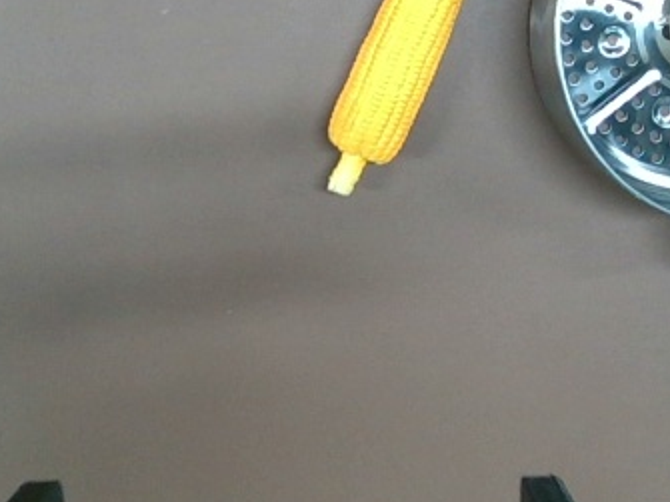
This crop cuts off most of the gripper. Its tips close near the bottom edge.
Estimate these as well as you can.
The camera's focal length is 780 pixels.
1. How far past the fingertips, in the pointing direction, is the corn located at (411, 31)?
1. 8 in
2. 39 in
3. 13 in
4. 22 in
3
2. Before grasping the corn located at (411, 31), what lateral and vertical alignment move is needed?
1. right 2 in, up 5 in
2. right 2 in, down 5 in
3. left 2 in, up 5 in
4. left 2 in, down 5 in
1
